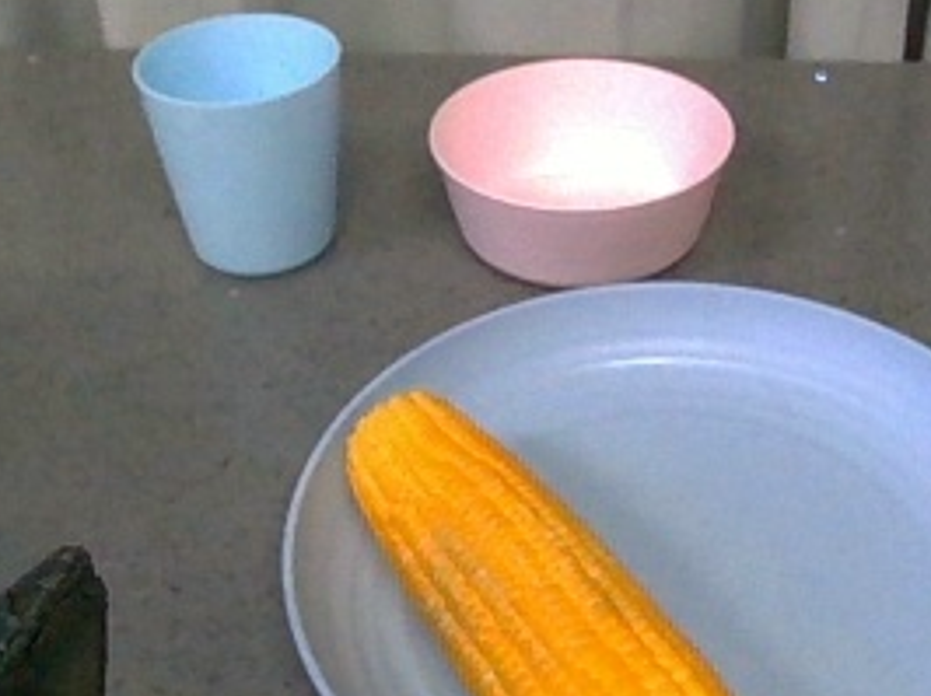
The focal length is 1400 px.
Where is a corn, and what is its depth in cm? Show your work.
Position in the image: (596, 690)
Edges: (463, 675), (620, 564)
Size in the image = sqrt((620 - 463)^2 + (675 - 564)^2) = 192 px
Physical size: about 4.8 cm
Depth = focal length * physical size / size in the image = 1400 * 4.8 / 192 = 35.0 cm
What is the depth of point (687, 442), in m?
0.453
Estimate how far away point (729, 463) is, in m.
0.445
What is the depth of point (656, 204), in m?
0.510
